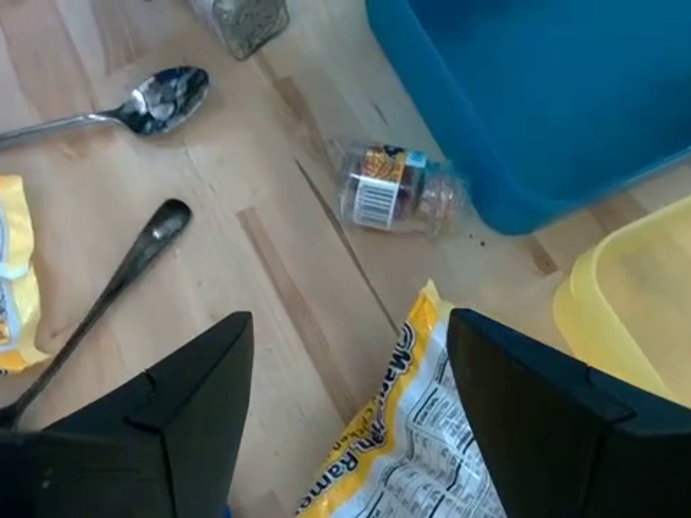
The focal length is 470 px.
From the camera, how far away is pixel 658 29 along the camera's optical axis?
275mm

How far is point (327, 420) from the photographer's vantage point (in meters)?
0.227

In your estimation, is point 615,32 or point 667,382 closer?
point 667,382

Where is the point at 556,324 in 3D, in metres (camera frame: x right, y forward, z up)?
(0.102, 0.235, -0.032)

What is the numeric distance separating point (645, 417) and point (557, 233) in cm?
19.8

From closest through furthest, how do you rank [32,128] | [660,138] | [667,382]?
[667,382] < [660,138] < [32,128]

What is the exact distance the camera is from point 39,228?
0.860 feet

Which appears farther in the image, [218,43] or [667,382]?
[218,43]

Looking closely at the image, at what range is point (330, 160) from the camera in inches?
10.41

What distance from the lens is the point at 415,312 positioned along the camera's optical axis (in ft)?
0.680

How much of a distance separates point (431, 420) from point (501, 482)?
9.0 cm

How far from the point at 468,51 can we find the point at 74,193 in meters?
0.247

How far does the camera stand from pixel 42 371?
23.9 centimetres

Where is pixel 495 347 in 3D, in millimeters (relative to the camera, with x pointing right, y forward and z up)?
(28, 91, -17)

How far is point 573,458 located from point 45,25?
0.382 meters

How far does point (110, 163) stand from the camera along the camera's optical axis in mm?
271

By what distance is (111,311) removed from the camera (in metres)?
0.247

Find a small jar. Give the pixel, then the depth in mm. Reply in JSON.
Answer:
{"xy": [398, 187], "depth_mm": 215}
